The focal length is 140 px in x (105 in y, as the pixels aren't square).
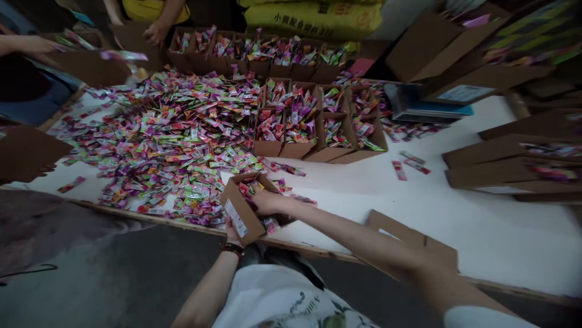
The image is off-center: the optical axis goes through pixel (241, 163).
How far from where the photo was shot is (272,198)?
0.305 metres

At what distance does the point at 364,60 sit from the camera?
1.060 m

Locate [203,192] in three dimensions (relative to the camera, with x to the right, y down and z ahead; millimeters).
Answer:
(-158, 158, 584)

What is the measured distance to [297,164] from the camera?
2.163 ft

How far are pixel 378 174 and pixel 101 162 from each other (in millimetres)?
1291

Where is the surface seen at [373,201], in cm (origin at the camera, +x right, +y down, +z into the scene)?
(55.9, 21.0, 60.4)

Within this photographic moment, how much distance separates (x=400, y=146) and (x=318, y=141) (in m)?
0.548

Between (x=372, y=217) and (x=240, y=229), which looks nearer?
(x=240, y=229)

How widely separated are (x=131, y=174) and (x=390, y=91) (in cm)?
140.5

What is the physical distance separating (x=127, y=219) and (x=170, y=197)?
334 millimetres

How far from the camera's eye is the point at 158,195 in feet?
1.973

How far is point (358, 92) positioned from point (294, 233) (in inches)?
32.25

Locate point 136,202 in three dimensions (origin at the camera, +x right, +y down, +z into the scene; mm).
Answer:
(-455, 218, 610)

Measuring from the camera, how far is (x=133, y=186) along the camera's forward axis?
0.607m

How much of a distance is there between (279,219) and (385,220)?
0.582 metres

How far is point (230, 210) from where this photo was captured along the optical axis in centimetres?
43.4

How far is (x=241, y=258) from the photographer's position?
401mm

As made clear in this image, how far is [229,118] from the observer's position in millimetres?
666

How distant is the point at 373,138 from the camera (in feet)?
1.782
